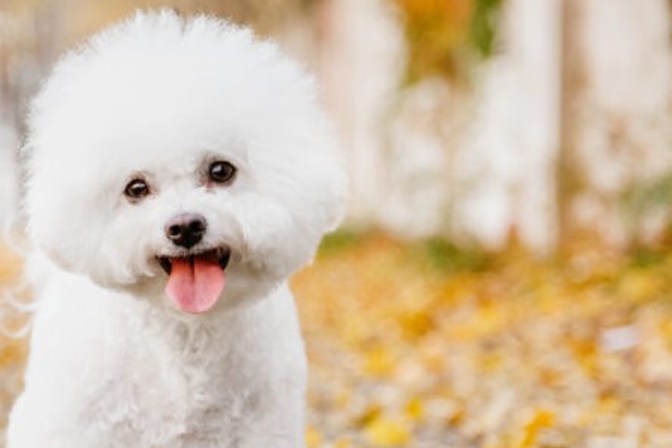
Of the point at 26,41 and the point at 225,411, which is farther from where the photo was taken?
the point at 26,41

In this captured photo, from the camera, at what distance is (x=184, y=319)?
3.57 meters

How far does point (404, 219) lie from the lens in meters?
17.9

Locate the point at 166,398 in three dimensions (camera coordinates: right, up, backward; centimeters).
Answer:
(-42, -43, -360)

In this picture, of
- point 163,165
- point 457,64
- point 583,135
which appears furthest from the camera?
point 457,64

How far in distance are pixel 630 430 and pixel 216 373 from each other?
325 cm

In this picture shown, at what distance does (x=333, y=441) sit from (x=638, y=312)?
2.81 m

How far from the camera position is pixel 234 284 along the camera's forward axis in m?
3.44

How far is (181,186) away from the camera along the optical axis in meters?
3.41

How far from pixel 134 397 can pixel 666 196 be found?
5.92 metres

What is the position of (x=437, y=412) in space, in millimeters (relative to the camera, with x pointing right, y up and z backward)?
(490, -915, -7172)

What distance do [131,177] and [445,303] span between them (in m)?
7.48

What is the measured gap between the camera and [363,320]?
10578 mm

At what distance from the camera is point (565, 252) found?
12113 mm

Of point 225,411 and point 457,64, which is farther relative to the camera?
point 457,64

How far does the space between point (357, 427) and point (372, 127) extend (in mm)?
12516

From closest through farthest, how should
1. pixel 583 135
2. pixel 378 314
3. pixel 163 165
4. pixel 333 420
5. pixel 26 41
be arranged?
1. pixel 163 165
2. pixel 333 420
3. pixel 378 314
4. pixel 583 135
5. pixel 26 41

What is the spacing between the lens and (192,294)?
3.35 metres

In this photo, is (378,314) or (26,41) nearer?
(378,314)

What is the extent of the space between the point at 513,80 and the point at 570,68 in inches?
55.3

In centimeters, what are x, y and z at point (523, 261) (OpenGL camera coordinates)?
(153, -31, -1228)

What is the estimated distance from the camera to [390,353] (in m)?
8.96

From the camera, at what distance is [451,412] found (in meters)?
7.14
